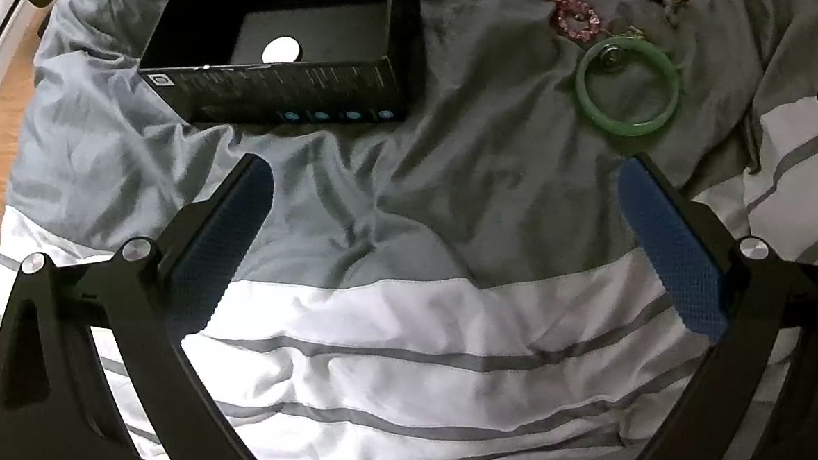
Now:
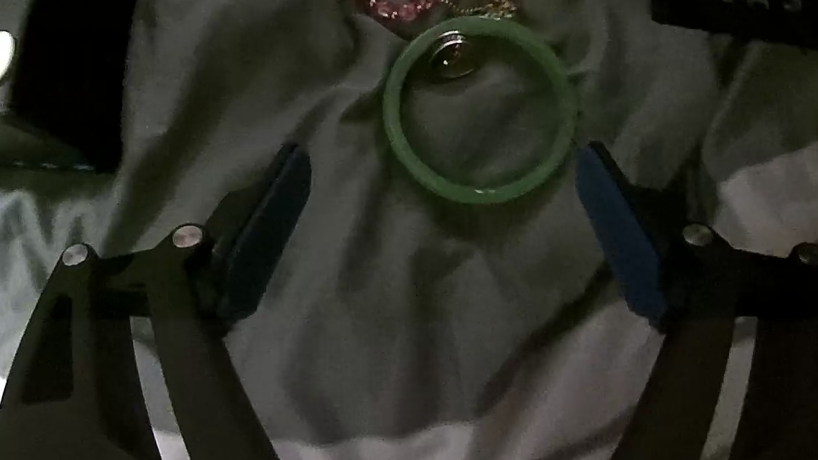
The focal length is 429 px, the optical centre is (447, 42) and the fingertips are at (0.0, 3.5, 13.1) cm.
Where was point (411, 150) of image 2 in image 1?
[593, 105]
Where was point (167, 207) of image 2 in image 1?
[455, 132]
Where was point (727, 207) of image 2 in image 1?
[766, 133]
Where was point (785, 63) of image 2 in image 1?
[804, 49]
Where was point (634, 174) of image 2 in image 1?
[713, 120]
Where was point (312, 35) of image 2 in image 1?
[535, 45]
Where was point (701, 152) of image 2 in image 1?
[753, 104]
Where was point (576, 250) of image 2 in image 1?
[684, 157]
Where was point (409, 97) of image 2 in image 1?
[589, 78]
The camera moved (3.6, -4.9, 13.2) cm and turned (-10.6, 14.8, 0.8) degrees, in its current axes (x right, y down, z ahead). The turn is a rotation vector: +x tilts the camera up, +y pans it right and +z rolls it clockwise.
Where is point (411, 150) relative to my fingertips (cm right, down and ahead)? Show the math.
In image 1: (593, 105)
Lens distortion: small
Without the rotation = (593, 105) rotated by (10.6, -14.8, -0.8) degrees = (476, 22)
Parallax in y = 22 − 150 = -128 px
Pixels from centre = 22 − 42 = -20 px
Depth = (focal length × move down − pixels from centre × move ahead) / parallax = (429 × (-4.9) − (-20) × 13.2) / (-128) = (-2102.1 − (-264)) / (-128) = -1838.1 / (-128) = 14.4 cm
Right of the camera = (x − centre x) × depth / focal length = (411 − 447) × 14.4 / 429 = -1.2 cm
Down from the camera = (y − centre y) × depth / focal length = (150 − 42) × 14.4 / 429 = 3.6 cm
From the fingertips = (right, down, depth) − fingertips = (-1.2, 3.6, 14.4) − (0.0, 3.5, 13.1) = (-1.2, 0.1, 1.3) cm
Between the fingers? maybe
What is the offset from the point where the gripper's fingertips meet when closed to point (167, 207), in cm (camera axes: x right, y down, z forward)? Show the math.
In image 1: (455, 132)
Lens distortion: too large to triangulate
Estimated depth ≈ 11.7 cm
Right of the camera ≈ -9.7 cm
Down from the camera ≈ 5.7 cm
From the fingertips = (right, down, depth) − fingertips = (-9.7, 5.7, 11.7) − (0.0, 3.5, 13.1) = (-9.7, 2.2, -1.4) cm
Between the fingers? no
